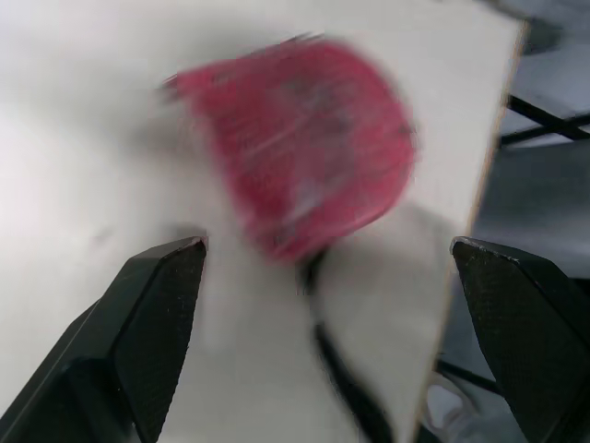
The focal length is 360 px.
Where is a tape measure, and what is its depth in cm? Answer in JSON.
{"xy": [304, 147], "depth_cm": 9.3}
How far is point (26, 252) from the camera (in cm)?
9.5
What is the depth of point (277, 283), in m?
0.104
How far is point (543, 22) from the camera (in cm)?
13.3
